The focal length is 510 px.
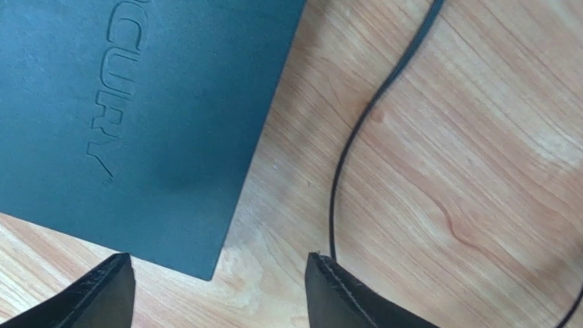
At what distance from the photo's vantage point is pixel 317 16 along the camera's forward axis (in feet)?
0.58

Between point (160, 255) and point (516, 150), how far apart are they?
5.24 inches

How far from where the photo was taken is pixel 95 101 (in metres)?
0.16

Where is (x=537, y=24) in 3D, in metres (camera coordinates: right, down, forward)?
(0.078, -0.044, 0.179)

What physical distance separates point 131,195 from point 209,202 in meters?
0.03

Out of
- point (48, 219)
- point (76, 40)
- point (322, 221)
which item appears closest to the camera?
point (76, 40)

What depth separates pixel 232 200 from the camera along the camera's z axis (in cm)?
17.2

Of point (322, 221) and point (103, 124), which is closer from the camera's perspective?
point (103, 124)

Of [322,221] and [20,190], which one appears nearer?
[20,190]

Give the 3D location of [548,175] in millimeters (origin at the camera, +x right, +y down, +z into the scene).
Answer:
(92, 5, 196)

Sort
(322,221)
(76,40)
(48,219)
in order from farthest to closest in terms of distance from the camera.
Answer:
(322,221), (48,219), (76,40)

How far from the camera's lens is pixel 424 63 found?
183mm

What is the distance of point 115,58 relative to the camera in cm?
15.6

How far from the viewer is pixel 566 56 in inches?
7.19

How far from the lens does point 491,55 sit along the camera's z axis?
18.2 cm

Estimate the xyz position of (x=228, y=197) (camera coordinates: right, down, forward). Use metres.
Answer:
(-0.022, 0.012, 0.172)

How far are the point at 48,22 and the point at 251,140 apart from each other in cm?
7.4

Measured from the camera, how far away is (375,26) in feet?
0.59

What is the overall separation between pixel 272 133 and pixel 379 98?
40 mm

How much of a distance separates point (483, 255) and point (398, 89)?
0.248 feet

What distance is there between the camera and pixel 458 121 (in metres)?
0.19

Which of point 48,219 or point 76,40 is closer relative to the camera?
point 76,40

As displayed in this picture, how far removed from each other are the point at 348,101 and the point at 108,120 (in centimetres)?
8.4
